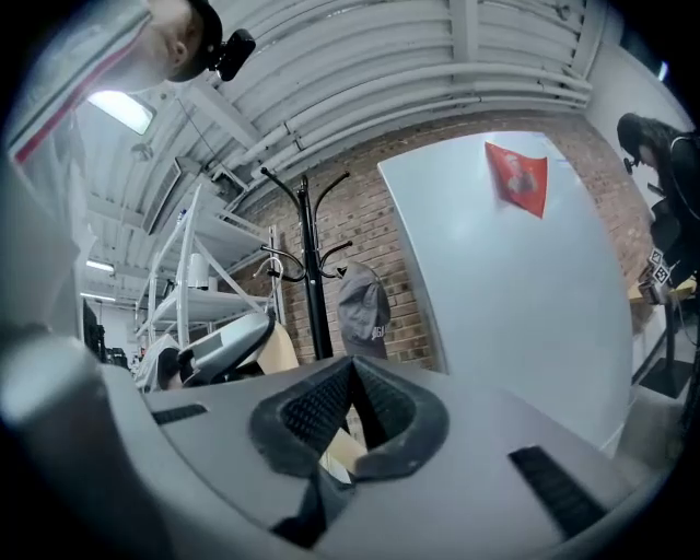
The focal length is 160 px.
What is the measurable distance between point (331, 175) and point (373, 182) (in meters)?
0.372

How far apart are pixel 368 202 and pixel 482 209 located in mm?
882

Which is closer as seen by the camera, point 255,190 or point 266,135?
point 266,135

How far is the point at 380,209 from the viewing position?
3.256 ft

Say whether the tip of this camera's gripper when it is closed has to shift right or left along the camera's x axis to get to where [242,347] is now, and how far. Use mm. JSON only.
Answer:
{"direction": "left", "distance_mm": 85}

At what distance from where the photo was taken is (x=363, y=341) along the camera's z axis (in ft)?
1.207

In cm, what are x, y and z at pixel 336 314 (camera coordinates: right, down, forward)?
(-8.8, 22.5, 97.6)

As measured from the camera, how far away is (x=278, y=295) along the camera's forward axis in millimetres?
1040

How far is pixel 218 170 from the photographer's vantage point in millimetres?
1041

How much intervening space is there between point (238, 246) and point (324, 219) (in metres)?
0.671

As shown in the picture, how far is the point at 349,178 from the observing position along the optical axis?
1.126 meters

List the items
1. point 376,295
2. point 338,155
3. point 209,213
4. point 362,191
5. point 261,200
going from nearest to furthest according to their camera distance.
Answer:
point 376,295
point 209,213
point 362,191
point 338,155
point 261,200

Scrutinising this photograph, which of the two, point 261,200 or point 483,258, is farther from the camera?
point 261,200

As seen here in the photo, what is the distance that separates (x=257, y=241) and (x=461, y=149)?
1.225 m

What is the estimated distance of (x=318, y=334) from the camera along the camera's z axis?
1.513 feet

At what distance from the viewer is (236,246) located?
1.081m

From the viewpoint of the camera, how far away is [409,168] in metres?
0.301

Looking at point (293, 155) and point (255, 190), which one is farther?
point (255, 190)

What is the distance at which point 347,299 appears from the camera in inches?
14.85

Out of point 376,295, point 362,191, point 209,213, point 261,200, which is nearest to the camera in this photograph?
point 376,295

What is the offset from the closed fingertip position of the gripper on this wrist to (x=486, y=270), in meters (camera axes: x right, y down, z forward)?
(0.226, -0.063, 0.119)

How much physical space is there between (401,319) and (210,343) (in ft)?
2.773

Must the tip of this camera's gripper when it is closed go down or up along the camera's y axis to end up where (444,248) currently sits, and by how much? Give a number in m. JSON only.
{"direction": "up", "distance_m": 0.100}

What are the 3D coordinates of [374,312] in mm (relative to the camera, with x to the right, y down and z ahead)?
(53, 80, 368)

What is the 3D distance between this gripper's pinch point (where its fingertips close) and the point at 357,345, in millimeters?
288

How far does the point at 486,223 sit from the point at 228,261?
1.652 m

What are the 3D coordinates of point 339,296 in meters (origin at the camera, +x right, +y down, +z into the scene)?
(-0.027, 0.048, 0.391)
